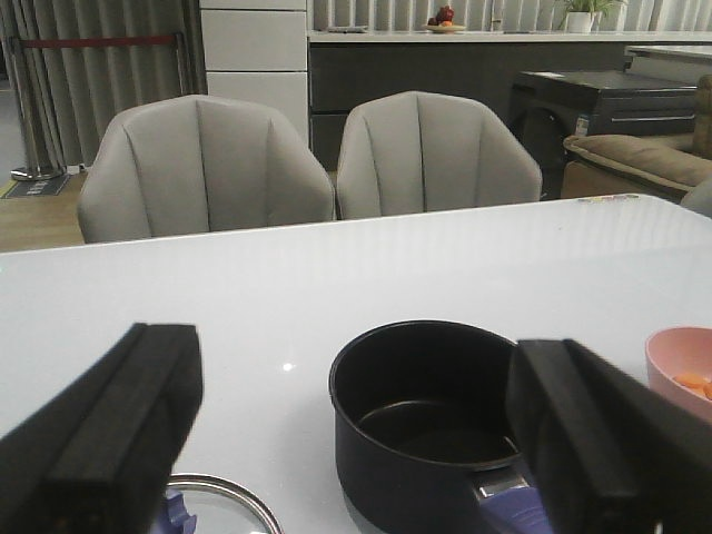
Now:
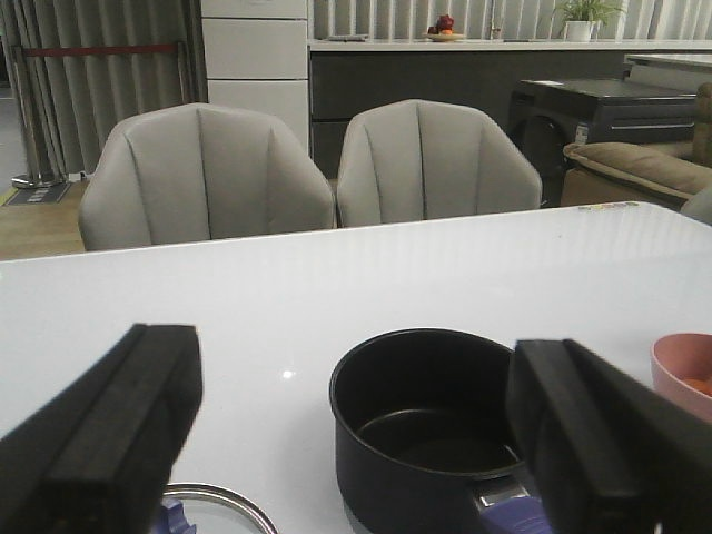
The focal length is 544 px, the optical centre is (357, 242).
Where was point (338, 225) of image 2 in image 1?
[338, 217]
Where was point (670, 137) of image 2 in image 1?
[670, 129]
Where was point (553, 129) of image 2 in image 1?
[553, 121]
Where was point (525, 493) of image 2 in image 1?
[525, 484]
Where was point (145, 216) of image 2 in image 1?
[144, 208]
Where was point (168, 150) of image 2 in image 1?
[167, 142]
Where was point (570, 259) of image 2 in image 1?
[570, 251]
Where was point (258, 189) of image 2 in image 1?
[258, 181]
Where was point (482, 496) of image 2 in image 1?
[481, 487]
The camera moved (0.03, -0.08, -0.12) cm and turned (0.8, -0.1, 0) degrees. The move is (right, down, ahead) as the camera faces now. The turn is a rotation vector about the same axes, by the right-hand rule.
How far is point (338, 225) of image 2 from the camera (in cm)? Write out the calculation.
In image 1: (338, 217)
Lens distortion: small
Corrected for the turn = (338, 217) rotated by (-0.8, 0.1, 0) degrees = (339, 225)
Shift in x = 339 - 338 = 1 px, too small to triangulate
Estimated depth ≈ 116.6 cm
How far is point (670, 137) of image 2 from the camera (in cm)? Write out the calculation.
In image 1: (670, 129)
Lens distortion: small
Corrected for the turn = (670, 129) rotated by (-0.8, 0.1, 0) degrees = (670, 137)
Shift in x = 670 - 670 = 0 px, too small to triangulate
Estimated depth ≈ 202.7 cm
